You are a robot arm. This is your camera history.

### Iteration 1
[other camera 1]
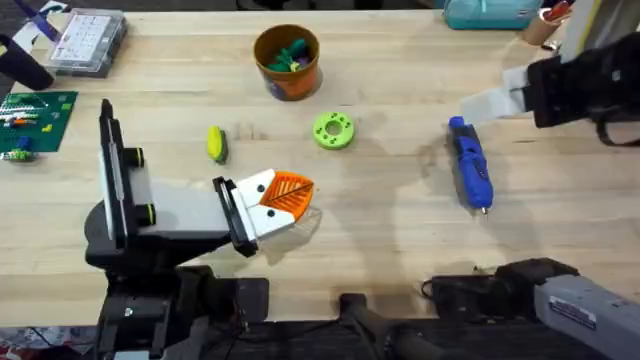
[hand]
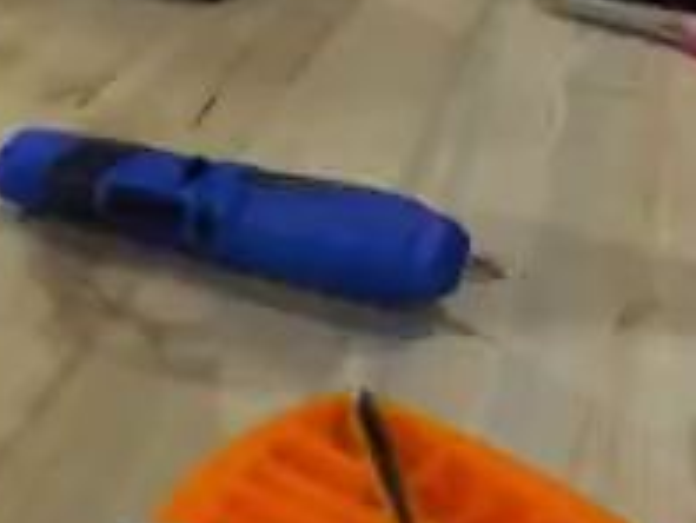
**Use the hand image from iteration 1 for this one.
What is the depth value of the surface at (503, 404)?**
20.0 in

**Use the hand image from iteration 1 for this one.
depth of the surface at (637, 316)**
23.1 in


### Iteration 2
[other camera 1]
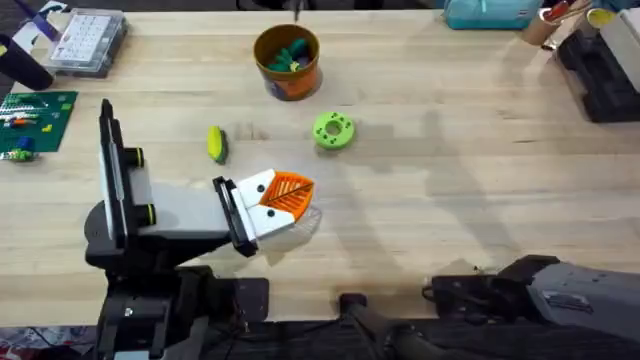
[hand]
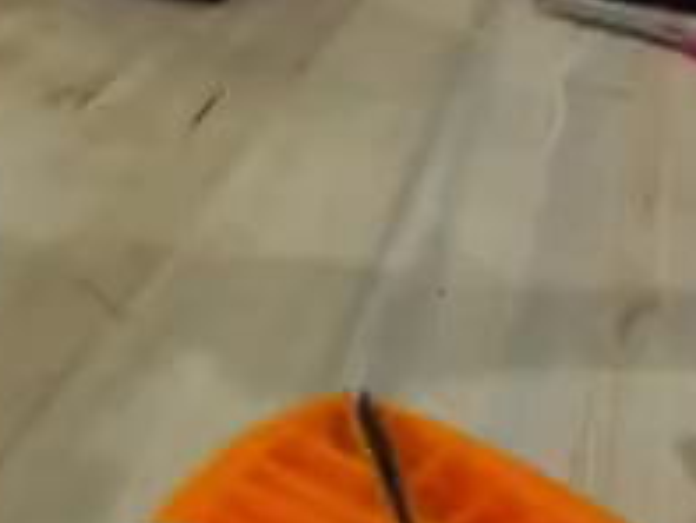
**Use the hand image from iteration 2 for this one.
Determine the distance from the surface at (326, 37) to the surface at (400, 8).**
3.3 in

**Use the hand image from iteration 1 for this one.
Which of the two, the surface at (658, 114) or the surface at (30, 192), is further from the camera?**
the surface at (658, 114)

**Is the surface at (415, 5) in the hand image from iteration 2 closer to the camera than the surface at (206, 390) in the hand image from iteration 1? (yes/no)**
no

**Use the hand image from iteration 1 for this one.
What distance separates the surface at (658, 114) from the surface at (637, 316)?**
9.5 in

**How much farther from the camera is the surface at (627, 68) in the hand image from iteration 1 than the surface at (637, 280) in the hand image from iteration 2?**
9.7 in

